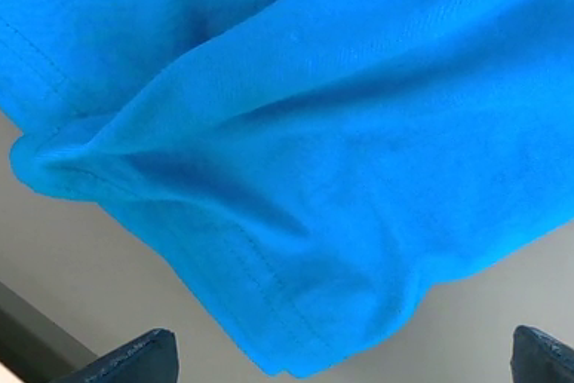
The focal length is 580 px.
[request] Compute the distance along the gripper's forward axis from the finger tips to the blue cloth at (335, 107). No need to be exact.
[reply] 52 mm
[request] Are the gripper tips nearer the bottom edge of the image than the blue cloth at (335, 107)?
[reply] yes
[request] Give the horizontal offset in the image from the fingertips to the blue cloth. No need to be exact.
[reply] 2 mm left
